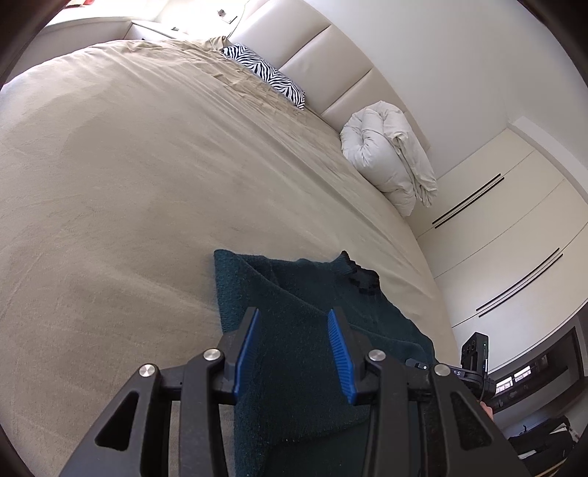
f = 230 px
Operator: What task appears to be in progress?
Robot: A garment appears to be in the process of being folded or arranged on a bed.
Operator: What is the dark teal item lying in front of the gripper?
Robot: It is a garment, apparently a long-sleeved top.
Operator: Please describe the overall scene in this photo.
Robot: The photo shows a bedroom with a large bed covered in smooth beige fabric, on which a dark garment is spread out. A black gripper with blue fingertips is in the foreground, and a second gripping device is visible at the right. A padded headboard, a bundled white item, a zebra-striped item and pale cabinets with dark handles appear in the background.
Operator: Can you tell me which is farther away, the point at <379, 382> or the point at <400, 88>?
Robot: The point at <400, 88>
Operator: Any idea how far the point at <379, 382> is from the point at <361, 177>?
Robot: About 1.099 metres
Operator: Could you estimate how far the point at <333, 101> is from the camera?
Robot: About 1.306 metres
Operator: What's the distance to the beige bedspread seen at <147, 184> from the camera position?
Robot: About 0.152 metres
